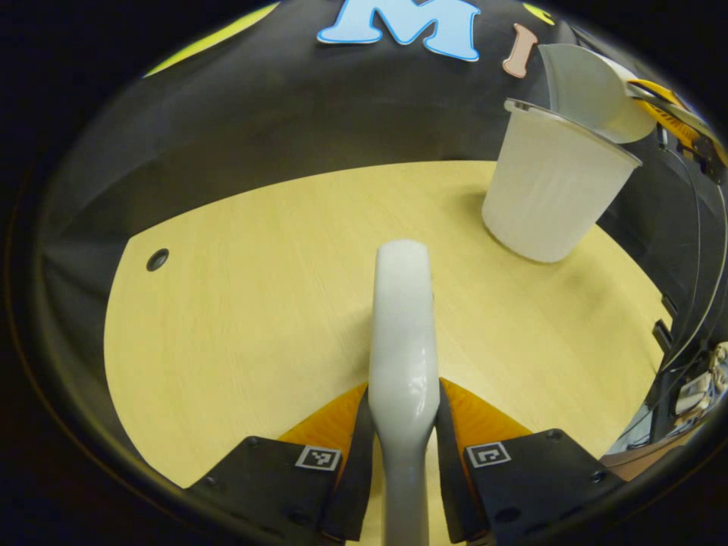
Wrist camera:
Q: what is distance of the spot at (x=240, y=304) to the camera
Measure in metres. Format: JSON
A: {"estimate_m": 0.269}
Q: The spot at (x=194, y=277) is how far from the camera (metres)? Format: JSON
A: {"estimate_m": 0.294}
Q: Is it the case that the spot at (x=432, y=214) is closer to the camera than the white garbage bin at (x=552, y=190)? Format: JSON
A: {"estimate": false}
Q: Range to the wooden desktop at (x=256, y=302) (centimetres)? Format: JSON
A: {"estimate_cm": 27.1}
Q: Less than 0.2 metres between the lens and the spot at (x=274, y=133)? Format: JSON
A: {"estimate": false}
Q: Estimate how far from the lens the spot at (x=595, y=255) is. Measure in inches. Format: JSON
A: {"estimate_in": 13.5}
